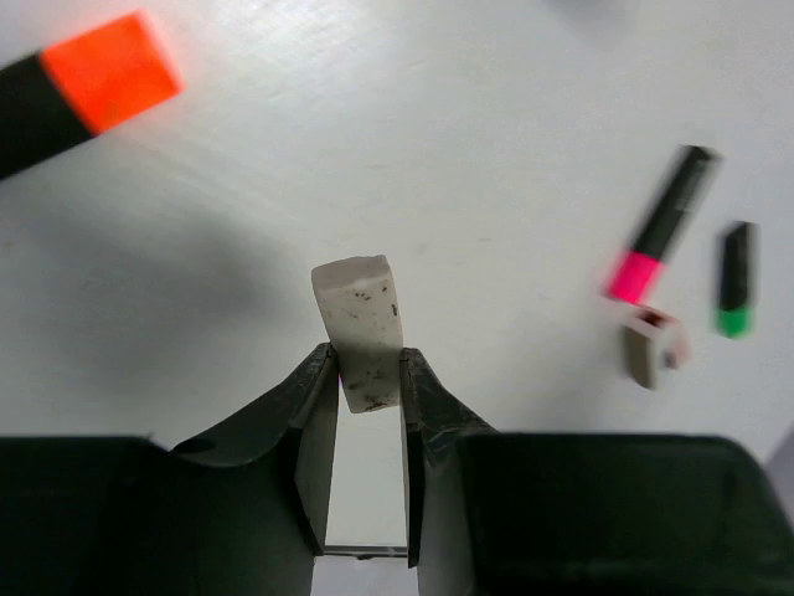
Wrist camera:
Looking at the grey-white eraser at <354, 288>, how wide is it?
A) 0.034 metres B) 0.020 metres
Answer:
B) 0.020 metres
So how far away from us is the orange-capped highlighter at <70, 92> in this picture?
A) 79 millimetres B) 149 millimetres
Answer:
B) 149 millimetres
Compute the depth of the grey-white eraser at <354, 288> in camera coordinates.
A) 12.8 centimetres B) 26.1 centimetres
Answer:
A) 12.8 centimetres
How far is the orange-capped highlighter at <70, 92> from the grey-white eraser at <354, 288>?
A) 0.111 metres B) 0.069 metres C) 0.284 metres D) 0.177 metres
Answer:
A) 0.111 metres
